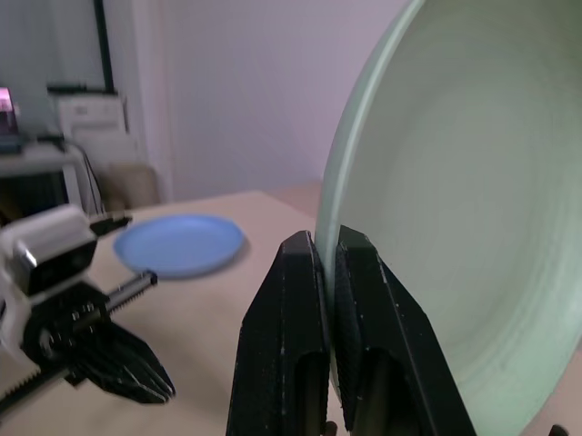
Query: What distance separates the spot at column 543, row 182 from the camera?
Result: ~171 millimeters.
Query: At what distance from the camera does the spot at column 465, row 334 appear?
Result: ~160 millimeters.
Query: How far away does the spot at column 471, row 99 sit from the point where this was shot?
Result: ~133 millimeters.
